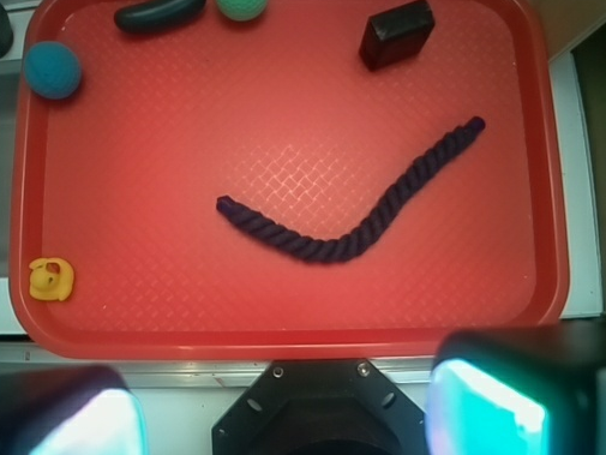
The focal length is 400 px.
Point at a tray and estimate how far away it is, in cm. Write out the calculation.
Pixel: (285, 316)
Edges: (14, 164), (557, 158)
Apparent size = sqrt((557 - 14)**2 + (164 - 158)**2) = 543 px
Physical size ~ 40.7 cm
Distance from the camera = focal length * physical size / apparent size = 400 * 40.7 / 543 = 30.0 cm
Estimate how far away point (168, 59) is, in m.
0.305
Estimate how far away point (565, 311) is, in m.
0.299
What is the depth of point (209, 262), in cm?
29.2
